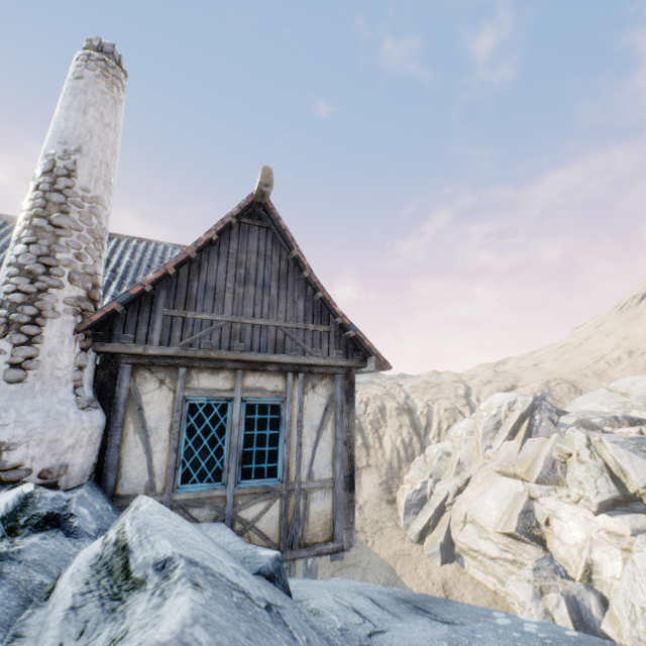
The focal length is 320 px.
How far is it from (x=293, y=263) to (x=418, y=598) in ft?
17.1

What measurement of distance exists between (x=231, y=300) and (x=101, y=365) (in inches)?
81.3

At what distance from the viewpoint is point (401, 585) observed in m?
19.7

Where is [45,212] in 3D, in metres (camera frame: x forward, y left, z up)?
(4.27, 3.66, 1.46)

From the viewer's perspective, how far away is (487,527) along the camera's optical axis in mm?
21953

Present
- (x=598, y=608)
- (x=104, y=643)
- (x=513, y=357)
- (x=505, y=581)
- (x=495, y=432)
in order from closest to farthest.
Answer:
(x=104, y=643)
(x=598, y=608)
(x=505, y=581)
(x=495, y=432)
(x=513, y=357)

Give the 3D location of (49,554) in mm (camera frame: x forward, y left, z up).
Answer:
(2410, 2037, -1729)

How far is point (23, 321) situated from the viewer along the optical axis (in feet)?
12.7

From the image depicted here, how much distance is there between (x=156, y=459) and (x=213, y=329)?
203cm

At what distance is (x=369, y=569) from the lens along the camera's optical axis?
21.0 metres

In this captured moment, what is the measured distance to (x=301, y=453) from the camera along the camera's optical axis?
538cm

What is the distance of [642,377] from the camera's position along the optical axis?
101 ft

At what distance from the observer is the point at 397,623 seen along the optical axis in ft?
11.4

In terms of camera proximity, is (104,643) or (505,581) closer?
(104,643)

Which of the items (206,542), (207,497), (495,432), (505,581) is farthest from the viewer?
(495,432)

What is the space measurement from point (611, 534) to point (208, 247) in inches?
1005

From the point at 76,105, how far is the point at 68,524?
5.51 m

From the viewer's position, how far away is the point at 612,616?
1526cm

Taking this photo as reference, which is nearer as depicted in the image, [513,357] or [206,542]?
[206,542]

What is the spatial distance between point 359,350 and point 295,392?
4.63 feet

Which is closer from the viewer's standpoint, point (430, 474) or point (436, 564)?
point (436, 564)

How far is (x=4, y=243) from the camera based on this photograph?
6133 millimetres

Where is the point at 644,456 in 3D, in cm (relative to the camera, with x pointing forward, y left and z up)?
(1967, -1958, -815)
